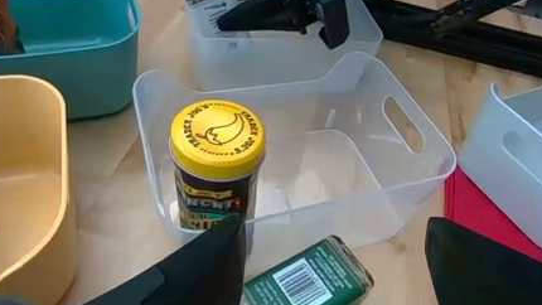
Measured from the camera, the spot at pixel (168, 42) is 45.3 cm away.
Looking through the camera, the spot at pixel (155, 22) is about 47.7 cm away.
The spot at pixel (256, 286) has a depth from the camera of 22.8 cm.
